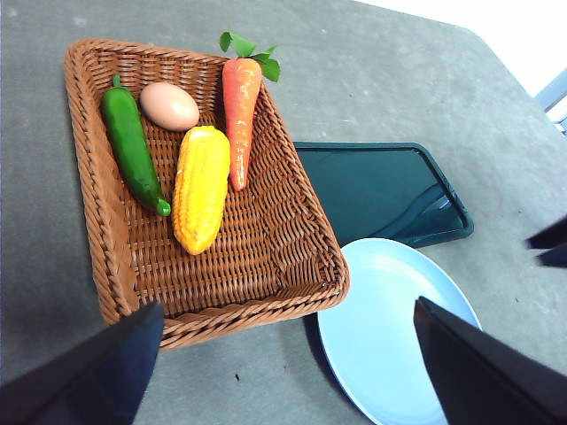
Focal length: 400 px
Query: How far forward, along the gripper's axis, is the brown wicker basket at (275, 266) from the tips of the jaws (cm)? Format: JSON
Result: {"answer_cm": 23.9}
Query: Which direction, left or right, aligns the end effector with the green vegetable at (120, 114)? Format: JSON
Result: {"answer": "left"}
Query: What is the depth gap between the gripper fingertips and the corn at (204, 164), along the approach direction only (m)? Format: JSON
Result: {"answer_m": 0.247}
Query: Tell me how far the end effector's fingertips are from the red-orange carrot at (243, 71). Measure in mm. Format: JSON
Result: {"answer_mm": 345}
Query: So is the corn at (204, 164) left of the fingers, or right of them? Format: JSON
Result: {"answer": "left"}
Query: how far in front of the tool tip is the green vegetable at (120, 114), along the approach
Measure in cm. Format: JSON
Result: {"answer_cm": 27.2}
